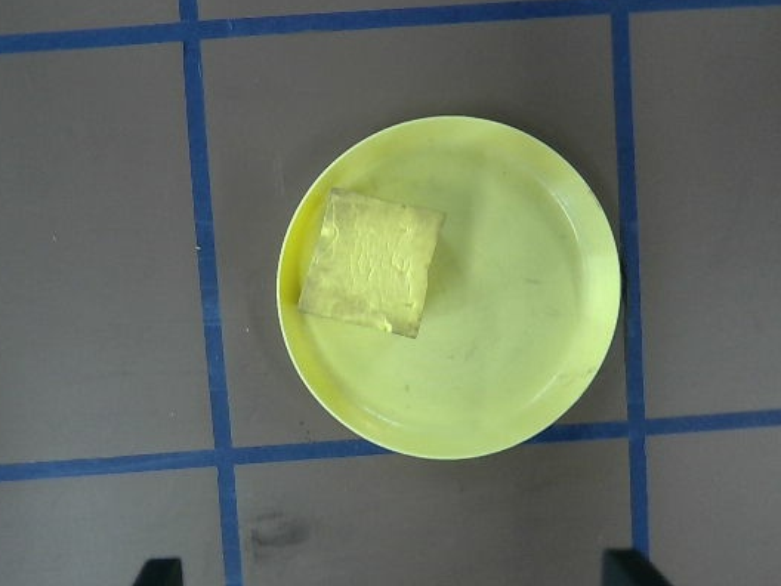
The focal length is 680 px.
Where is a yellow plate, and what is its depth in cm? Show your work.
Pixel: (508, 349)
Opposite edges: (277, 287), (619, 287)
Span in pixels = 619 - 277 = 342 px
Actual span ≈ 18.6 cm
Distance from the camera = focal length · actual span / span in pixels = 680 · 18.6 / 342 = 37.0 cm
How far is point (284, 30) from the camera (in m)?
0.370
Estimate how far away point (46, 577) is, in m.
0.394
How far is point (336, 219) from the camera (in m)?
0.348
